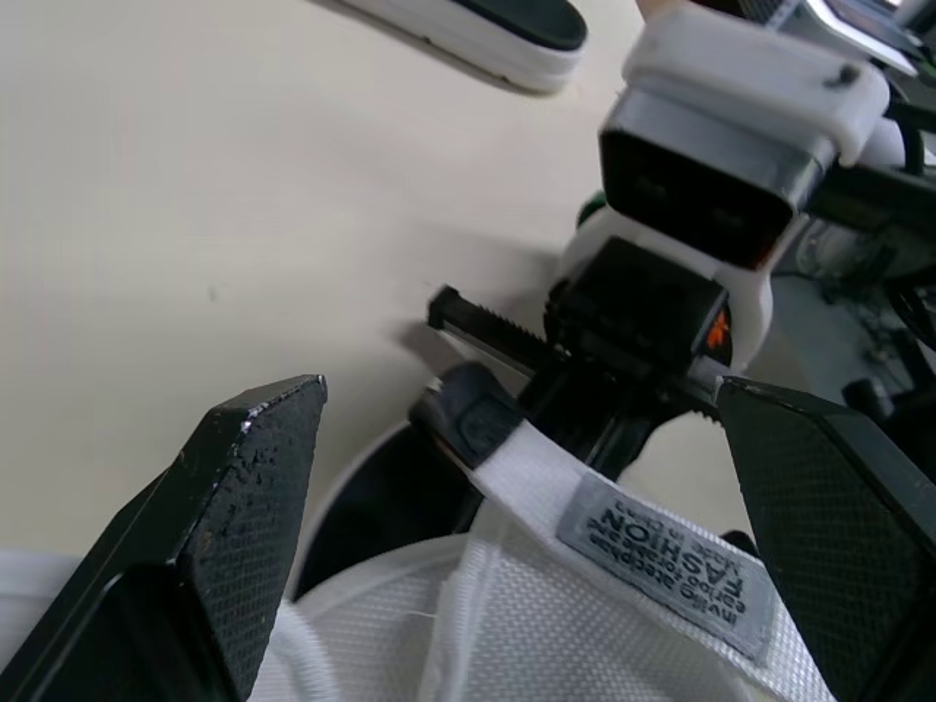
**Question:** Could you tell me how long the grey FASHION label @ (661, 563) is in the real world?
Options: 0.04 m | 0.17 m | 0.08 m
**Answer:** 0.04 m

**Question:** What's the depth of the grey FASHION label @ (661, 563) in this frame?
Options: 0.46 m | 0.11 m | 0.22 m
**Answer:** 0.11 m

**Question:** How far away from the viewer does the white woven sandal strap @ (528, 483) sit?
Options: 0.11 m | 0.22 m
**Answer:** 0.11 m

